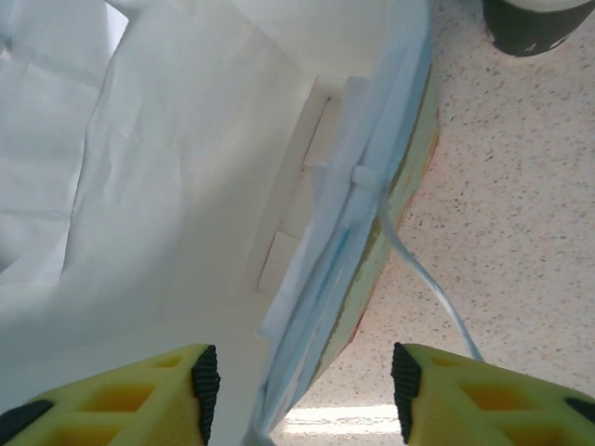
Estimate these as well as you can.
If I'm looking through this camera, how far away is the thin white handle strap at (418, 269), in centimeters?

around 31.9 centimeters

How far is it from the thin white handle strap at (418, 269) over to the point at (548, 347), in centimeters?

around 11.5 centimeters

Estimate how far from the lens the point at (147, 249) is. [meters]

around 0.224 meters

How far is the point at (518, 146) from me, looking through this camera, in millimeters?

around 291 millimeters

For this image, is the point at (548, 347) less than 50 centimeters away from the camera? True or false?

true

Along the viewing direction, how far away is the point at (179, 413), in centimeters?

around 6.8 centimeters

